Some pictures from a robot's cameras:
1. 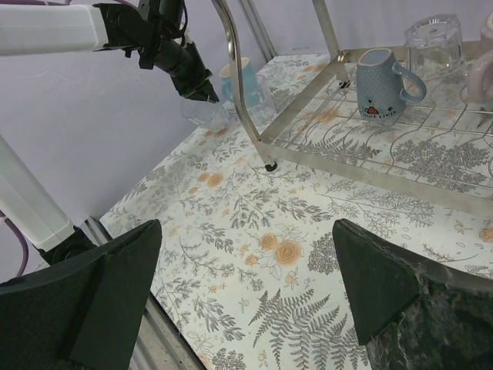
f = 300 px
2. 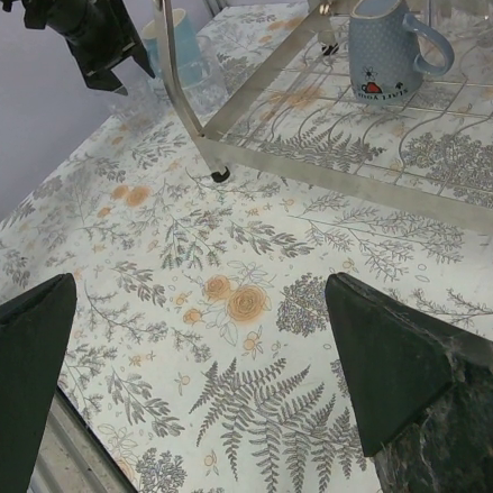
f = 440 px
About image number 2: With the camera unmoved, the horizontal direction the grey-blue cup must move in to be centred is left.
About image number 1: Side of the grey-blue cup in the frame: right.
